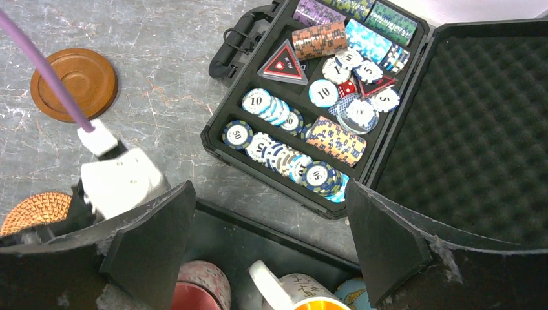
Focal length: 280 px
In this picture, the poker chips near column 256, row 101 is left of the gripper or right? left
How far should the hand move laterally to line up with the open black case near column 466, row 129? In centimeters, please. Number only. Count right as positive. +24.3
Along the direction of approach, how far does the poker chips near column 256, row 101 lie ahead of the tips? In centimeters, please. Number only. 20.9
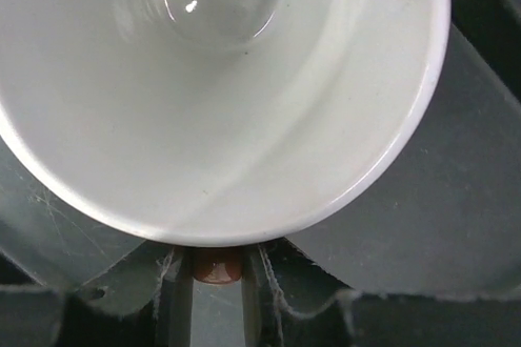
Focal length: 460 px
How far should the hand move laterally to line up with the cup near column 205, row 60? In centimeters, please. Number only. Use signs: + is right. -0.4
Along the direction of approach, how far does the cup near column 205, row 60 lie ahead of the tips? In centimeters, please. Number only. 4.4
